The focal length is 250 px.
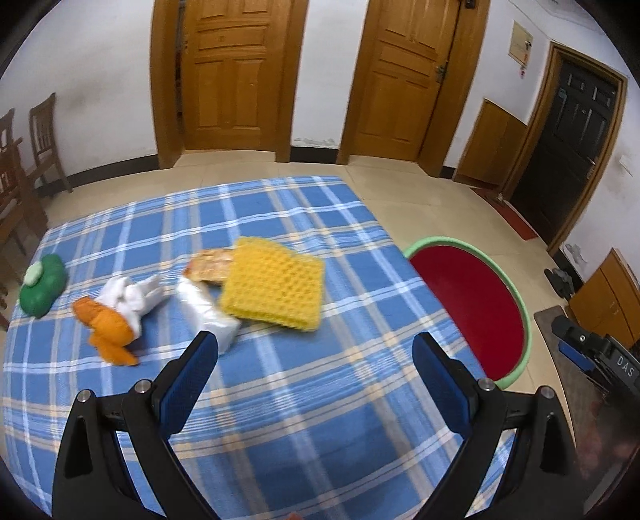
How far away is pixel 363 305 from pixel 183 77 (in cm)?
206.4

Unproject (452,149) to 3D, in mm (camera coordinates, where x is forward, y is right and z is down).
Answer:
(1765, 1196, -1021)

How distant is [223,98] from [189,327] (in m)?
1.895

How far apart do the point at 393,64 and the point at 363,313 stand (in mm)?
2028

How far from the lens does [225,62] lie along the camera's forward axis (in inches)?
47.98

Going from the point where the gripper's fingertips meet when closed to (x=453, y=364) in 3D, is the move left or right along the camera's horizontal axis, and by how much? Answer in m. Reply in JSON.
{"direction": "right", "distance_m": 0.053}

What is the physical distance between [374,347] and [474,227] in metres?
1.698

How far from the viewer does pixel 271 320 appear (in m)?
0.181

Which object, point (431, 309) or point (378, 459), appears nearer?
point (378, 459)

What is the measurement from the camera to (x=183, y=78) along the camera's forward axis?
4.102ft

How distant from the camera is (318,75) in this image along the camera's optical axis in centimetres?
122.4

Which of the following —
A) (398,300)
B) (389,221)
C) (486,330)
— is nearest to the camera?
(398,300)

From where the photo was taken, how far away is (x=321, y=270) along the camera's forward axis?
22.2 centimetres

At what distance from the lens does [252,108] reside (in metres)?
1.517

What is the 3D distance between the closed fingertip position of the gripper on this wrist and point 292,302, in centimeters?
6.2

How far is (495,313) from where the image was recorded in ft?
1.114

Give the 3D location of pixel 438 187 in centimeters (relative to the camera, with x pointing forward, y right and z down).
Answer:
(181.7, 102.3, -65.5)

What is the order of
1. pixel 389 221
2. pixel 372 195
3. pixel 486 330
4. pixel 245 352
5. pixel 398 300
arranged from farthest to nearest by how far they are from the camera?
pixel 372 195
pixel 389 221
pixel 486 330
pixel 398 300
pixel 245 352

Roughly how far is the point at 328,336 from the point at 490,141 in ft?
8.174

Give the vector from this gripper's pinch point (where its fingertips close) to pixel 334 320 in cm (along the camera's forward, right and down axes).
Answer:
(8.6, 1.6, 1.5)

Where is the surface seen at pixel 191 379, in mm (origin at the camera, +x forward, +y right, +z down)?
(79, -48, 44)

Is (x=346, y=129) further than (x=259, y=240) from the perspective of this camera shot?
Yes

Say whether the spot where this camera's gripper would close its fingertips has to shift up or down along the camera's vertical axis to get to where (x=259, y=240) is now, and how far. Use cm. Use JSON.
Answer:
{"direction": "up", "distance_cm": 5.7}

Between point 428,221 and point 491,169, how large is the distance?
55.22 inches

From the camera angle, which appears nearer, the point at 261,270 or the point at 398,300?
the point at 261,270

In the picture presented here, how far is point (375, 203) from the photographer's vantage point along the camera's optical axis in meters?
1.446

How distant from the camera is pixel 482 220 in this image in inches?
62.33
